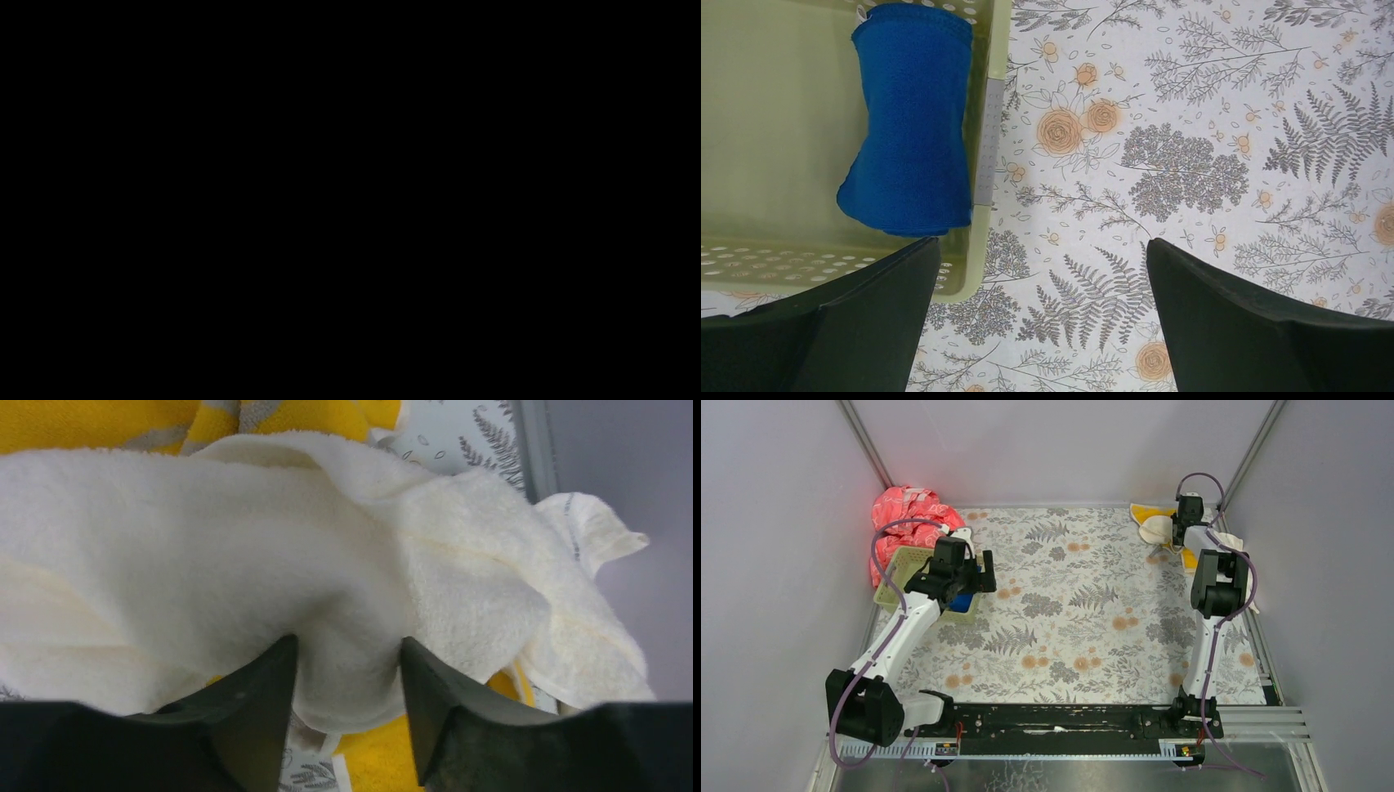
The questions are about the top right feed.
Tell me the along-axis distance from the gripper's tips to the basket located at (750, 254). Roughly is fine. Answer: That'd be 5 cm.
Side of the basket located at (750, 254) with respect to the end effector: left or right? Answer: Left, no doubt.
